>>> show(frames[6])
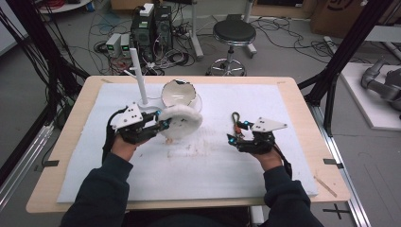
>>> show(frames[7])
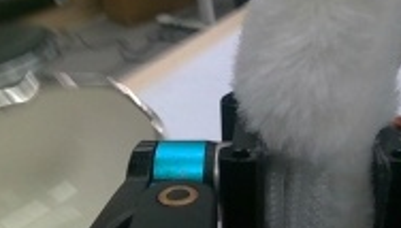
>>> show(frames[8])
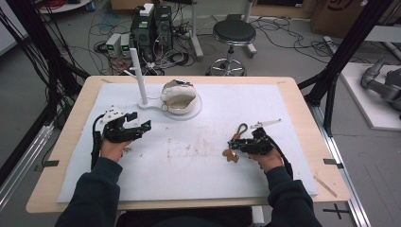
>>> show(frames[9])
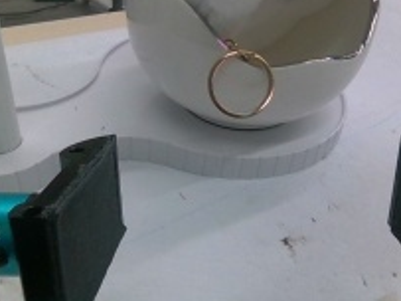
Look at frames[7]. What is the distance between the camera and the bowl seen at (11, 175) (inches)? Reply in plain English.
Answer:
That's 11.3 in.
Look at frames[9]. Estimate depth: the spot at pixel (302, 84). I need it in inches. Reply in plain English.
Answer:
Estimated at 8.1 in.
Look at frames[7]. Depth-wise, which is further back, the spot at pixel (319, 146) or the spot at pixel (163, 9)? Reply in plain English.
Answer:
The spot at pixel (163, 9) is farther.
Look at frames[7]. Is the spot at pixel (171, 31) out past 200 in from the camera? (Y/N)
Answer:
N.
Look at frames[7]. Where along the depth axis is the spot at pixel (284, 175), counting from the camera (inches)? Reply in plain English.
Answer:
Maybe 3.4 in.
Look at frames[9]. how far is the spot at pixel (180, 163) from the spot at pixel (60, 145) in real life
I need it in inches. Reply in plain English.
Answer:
Roughly 2.5 in in a straight line.
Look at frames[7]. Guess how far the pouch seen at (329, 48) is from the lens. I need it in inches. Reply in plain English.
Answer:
It's roughly 3.3 in from the lens.
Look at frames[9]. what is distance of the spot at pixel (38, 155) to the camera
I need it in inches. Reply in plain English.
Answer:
The depth is 8.6 in.
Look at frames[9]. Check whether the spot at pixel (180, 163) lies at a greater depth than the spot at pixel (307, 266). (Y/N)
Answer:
Y.
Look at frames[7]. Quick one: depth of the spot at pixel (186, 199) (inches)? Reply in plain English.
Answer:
Roughly 3.0 in.
